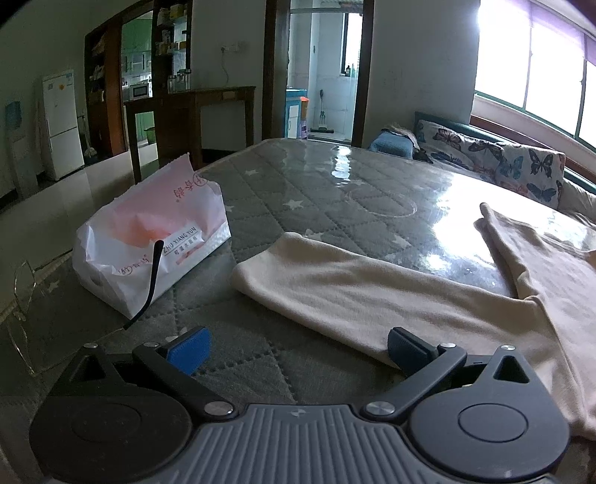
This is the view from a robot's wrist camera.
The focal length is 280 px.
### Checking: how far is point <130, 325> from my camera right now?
14.6 centimetres.

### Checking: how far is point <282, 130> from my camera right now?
226.2 centimetres.

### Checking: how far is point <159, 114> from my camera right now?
231.9 centimetres.

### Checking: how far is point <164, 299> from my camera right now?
17.8 centimetres.

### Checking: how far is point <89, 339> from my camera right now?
14.0 centimetres.

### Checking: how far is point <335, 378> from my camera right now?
14.0 centimetres.

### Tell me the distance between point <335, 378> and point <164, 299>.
12.7 centimetres.

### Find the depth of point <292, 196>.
32.4 centimetres.

